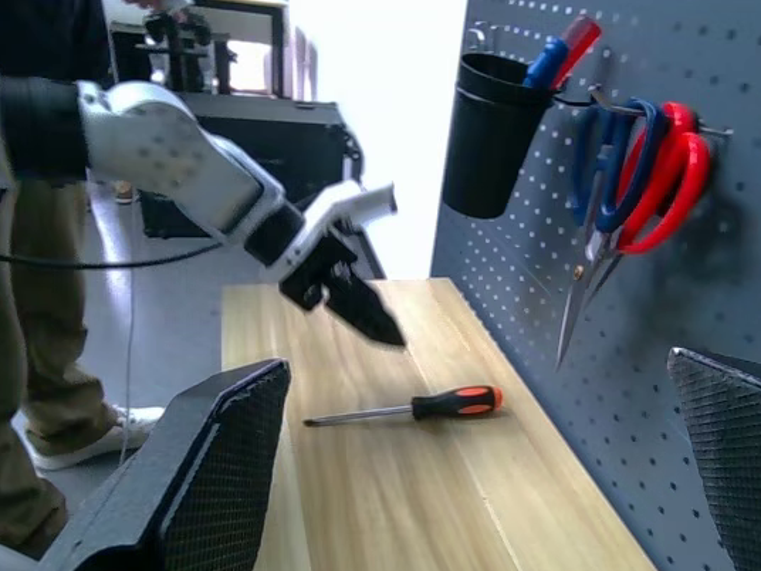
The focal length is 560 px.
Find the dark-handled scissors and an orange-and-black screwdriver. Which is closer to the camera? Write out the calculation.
Dark-handled scissors: at (599, 210), depth ≈ 35.1 cm
Orange-and-black screwdriver: at (463, 402), depth ≈ 51.3 cm
Depths: 35.1 < 51.3
Closer to the camera: dark-handled scissors
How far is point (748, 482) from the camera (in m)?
0.079
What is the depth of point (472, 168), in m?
0.455
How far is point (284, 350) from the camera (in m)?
0.587
